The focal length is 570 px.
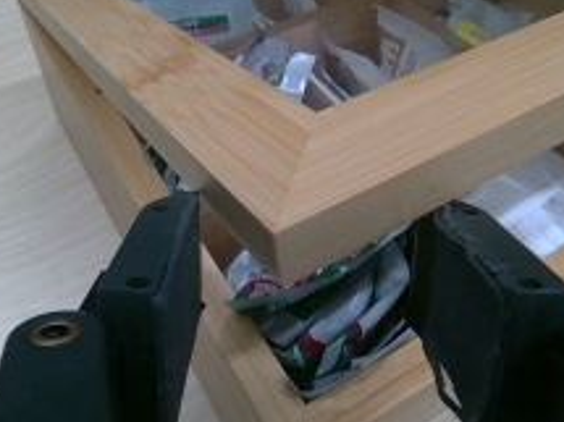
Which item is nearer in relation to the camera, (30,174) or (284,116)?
(284,116)

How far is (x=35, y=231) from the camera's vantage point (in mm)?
261

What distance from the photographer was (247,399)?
0.148 meters

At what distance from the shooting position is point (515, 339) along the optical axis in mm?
73

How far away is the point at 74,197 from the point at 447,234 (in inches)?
8.88

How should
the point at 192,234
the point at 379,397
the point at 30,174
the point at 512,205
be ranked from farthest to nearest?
the point at 30,174 > the point at 512,205 > the point at 379,397 > the point at 192,234

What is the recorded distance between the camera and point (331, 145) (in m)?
0.099

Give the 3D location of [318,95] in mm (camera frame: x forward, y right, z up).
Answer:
(214, 14, 43)

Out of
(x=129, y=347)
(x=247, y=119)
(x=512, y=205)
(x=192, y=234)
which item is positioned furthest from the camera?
(x=512, y=205)

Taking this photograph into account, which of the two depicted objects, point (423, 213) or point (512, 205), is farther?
point (512, 205)

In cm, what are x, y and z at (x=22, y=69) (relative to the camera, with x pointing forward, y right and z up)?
(32.9, -15.3, 8.3)

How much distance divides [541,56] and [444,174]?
4.7 centimetres

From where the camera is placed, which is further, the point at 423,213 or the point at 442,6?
the point at 442,6

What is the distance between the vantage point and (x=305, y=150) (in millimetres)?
99

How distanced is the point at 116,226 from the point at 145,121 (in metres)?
0.129

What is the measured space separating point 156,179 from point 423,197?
0.351 ft

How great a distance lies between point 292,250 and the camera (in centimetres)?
8.9

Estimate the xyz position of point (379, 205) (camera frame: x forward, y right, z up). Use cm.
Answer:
(9.3, 1.6, 0.1)

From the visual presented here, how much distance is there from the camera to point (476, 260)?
0.079 metres

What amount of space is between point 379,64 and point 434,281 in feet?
0.643

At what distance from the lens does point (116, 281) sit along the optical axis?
74mm

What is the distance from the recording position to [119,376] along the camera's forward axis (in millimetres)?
74

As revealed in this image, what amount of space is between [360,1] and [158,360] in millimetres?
218
